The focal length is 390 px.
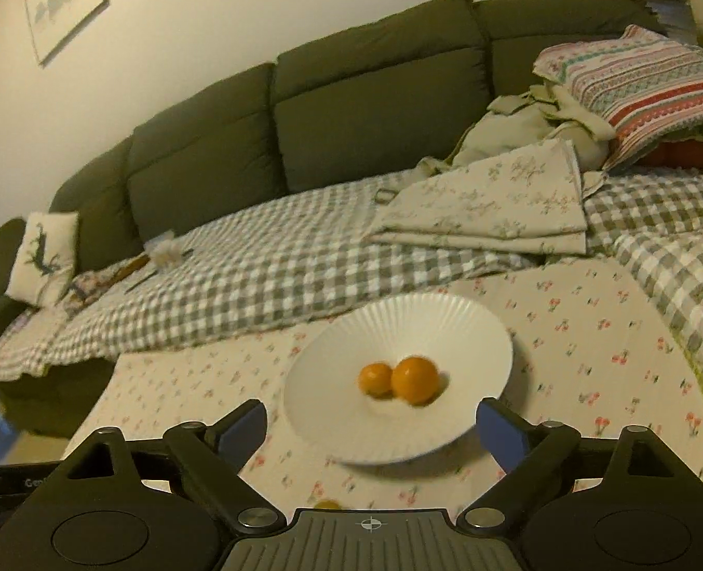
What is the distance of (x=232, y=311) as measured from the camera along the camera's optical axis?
563mm

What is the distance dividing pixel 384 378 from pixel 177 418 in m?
0.29

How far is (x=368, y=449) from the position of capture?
0.924ft

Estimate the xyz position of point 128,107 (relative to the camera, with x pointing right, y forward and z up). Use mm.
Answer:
(-880, 1223, 711)

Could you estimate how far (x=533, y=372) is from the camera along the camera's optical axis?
31.6 cm

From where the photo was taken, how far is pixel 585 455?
0.235 feet

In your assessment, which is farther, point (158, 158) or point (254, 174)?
point (158, 158)

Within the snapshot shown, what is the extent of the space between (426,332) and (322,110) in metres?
0.78

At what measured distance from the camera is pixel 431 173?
75.5 centimetres

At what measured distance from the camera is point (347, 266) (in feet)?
1.75

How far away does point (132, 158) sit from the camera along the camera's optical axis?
1.18 metres

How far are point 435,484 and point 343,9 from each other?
4.117 ft

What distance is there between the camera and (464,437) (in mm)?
290

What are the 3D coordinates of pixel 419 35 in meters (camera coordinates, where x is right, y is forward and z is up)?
(0.161, 0.822, 0.637)

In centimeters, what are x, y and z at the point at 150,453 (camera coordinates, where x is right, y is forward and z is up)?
(-4.8, 7.7, -3.9)

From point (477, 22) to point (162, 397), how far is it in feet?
3.50

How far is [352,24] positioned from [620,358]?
1.17 metres

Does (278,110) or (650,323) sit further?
(278,110)

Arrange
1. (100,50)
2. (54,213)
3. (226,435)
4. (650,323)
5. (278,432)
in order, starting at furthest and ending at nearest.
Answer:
(54,213) → (100,50) → (278,432) → (650,323) → (226,435)

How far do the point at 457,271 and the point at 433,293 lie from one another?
0.07 metres

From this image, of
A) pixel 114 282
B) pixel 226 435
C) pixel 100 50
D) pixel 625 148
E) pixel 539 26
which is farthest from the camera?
pixel 100 50

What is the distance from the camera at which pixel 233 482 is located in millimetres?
66

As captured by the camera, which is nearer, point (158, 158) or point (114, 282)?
point (114, 282)
